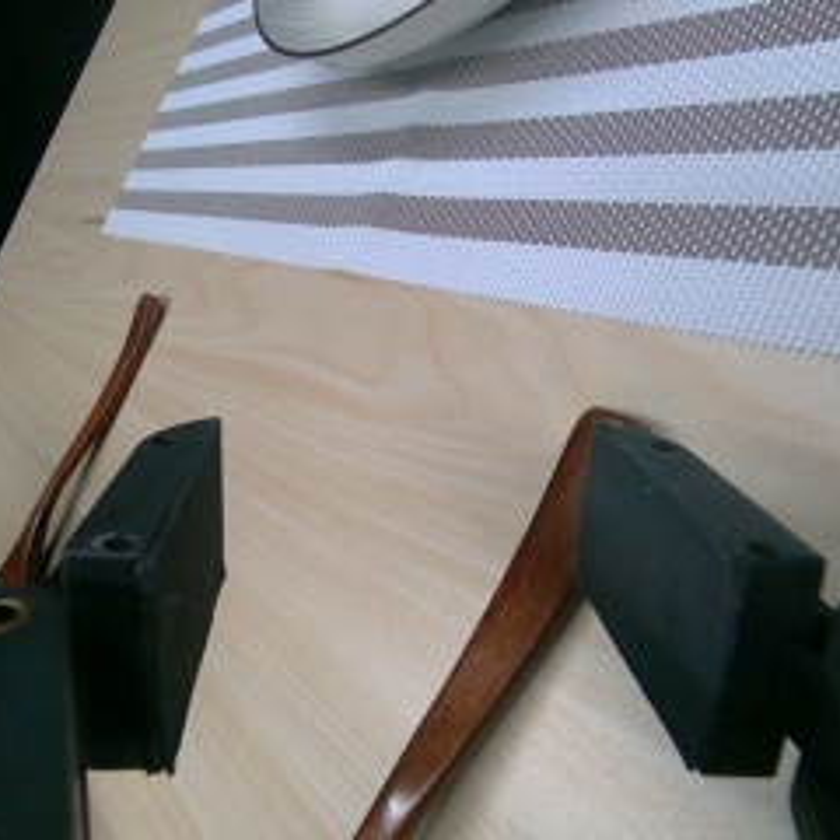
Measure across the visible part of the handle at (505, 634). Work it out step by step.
True size ≈ 1.2 cm
Edges: (481, 621), (540, 653)
Apparent size = √((540 - 481)² + (653 - 621)²) = 67 px
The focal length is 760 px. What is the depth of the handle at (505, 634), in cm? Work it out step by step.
Depth = focal length · true size / apparent size = 760 · 1.2 / 67 = 13.6 cm
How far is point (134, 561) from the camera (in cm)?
7.0
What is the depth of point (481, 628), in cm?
14.5
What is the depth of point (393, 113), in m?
0.240
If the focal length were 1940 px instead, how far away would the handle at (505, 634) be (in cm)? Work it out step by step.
Depth = focal length · true size / apparent size = 1940 · 1.2 / 67 = 34.7 cm
